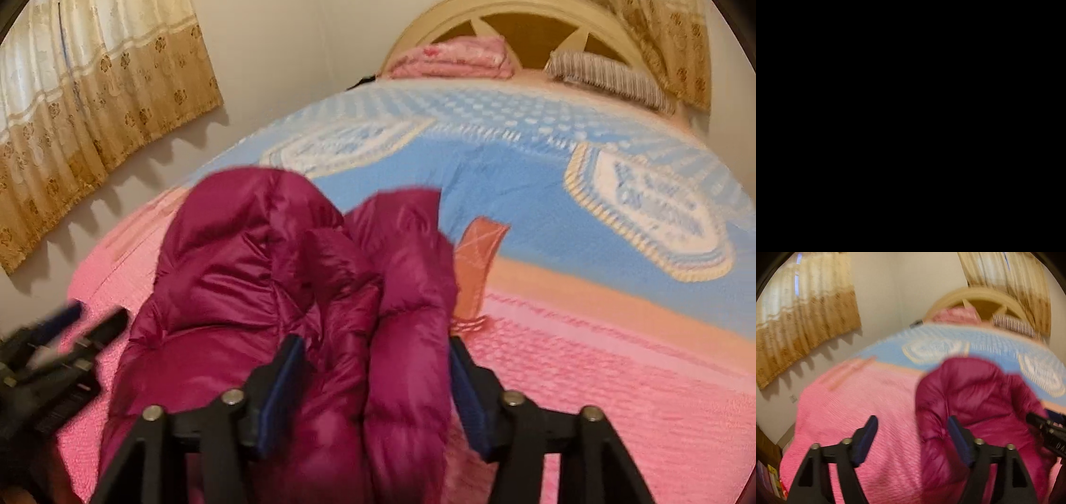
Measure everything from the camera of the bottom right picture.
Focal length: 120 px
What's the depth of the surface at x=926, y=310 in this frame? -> 161.0 cm.
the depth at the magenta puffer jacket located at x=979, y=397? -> 14.6 cm.
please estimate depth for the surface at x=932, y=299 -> 144.6 cm.
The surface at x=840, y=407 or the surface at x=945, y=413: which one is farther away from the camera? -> The surface at x=840, y=407.
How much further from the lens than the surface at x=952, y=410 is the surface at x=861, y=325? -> 110.3 cm.
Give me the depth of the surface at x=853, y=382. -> 36.6 cm.
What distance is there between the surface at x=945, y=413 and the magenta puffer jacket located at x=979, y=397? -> 5.3 cm.
